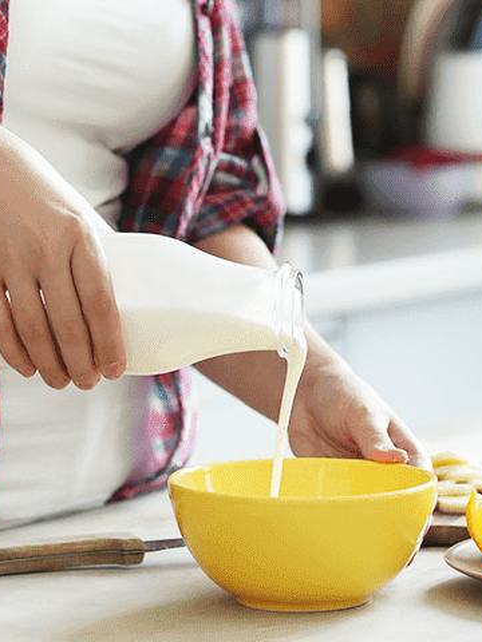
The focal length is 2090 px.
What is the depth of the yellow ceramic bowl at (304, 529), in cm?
108.7
